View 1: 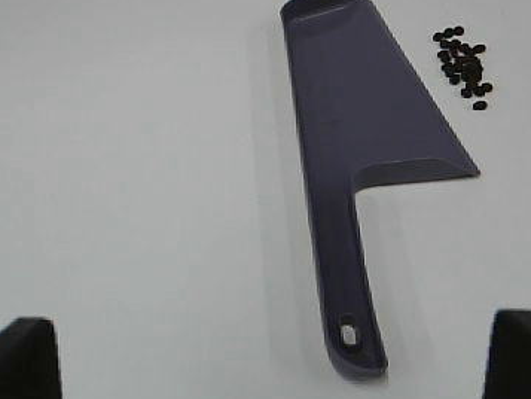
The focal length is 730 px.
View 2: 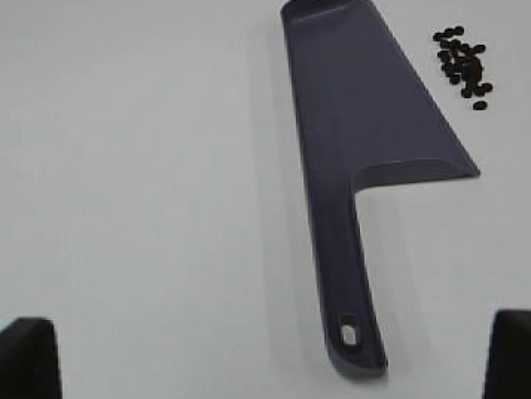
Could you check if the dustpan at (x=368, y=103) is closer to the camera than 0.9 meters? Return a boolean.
true
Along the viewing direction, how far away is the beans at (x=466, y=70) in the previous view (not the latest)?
0.511 meters
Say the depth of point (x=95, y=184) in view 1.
0.471 meters
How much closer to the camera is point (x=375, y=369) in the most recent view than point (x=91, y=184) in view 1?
0.096 meters
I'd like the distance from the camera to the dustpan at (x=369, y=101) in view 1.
0.500 meters
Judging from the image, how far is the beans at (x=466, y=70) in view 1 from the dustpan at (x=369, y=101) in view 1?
0.074 meters
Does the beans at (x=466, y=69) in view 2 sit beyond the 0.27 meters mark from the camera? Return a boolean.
true
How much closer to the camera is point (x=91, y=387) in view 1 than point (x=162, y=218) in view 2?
0.067 meters
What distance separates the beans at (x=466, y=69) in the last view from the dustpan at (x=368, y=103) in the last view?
0.076 meters
